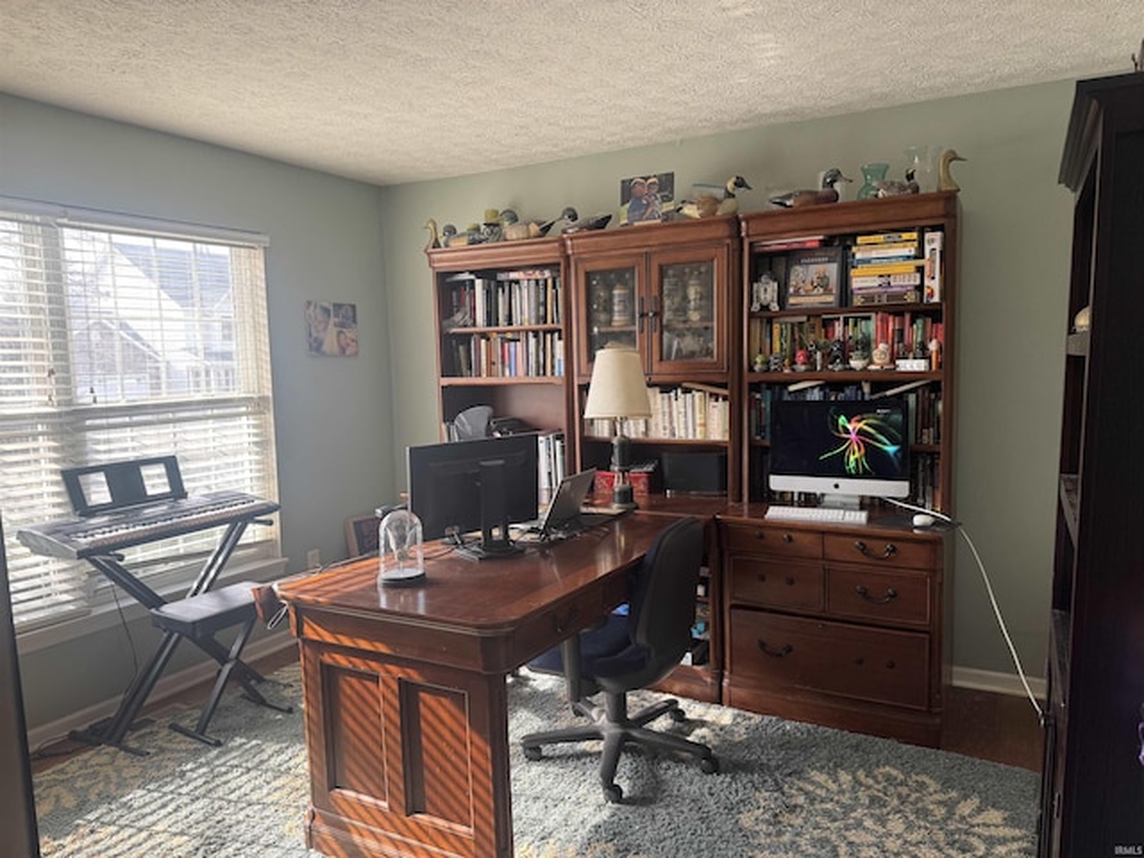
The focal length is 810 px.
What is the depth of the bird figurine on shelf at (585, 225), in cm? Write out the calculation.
Opposite edges: (563, 231), (611, 220)
Physical size ~ 23.0 cm
Apparent size = sqrt((611 - 563)**2 + (231 - 220)**2) = 49 px
Depth = focal length * physical size / apparent size = 810 * 23.0 / 49 = 380.2 cm
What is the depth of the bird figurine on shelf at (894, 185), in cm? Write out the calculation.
Opposite edges: (875, 191), (919, 186)
Physical size ~ 17.4 cm
Apparent size = sqrt((919 - 875)**2 + (191 - 186)**2) = 44 px
Depth = focal length * physical size / apparent size = 810 * 17.4 / 44 = 320.3 cm
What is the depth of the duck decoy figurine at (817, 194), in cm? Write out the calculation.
Opposite edges: (772, 205), (842, 172)
Physical size ~ 31.9 cm
Apparent size = sqrt((842 - 772)**2 + (205 - 172)**2) = 77 px
Depth = focal length * physical size / apparent size = 810 * 31.9 / 77 = 335.6 cm
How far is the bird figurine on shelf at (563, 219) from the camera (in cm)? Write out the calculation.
Opposite edges: (540, 233), (577, 211)
Physical size ~ 21.6 cm
Apparent size = sqrt((577 - 540)**2 + (233 - 211)**2) = 43 px
Depth = focal length * physical size / apparent size = 810 * 21.6 / 43 = 406.9 cm
